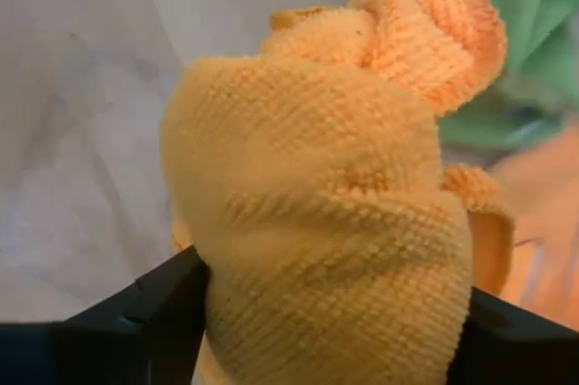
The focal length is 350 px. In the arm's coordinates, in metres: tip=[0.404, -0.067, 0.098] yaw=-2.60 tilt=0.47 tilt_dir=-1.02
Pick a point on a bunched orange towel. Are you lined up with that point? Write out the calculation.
Bunched orange towel: at (330, 215)
Where the gripper would land: (294, 252)
Offset right in the image ≈ 0.002 m
Offset up in the image ≈ 0.011 m
Image right, in the arm's axes = (cos(yaw), sin(yaw)) = (cos(-2.60), sin(-2.60)) = (-0.857, -0.516)
Image up, in the arm's axes = (-sin(yaw), cos(yaw)) = (0.516, -0.857)
Move = offset right × image right + offset up × image up = 0.002 × (-0.857, -0.516) + 0.011 × (0.516, -0.857) = (0.004, -0.010) m
New position = tip + move = (0.404, -0.067) + (0.004, -0.010) = (0.408, -0.077) m
Distance to move = √(0.004² + (-0.010)²) = 0.011 m
Lined up (within 0.02 m)? 0.011 < 0.02, so yes
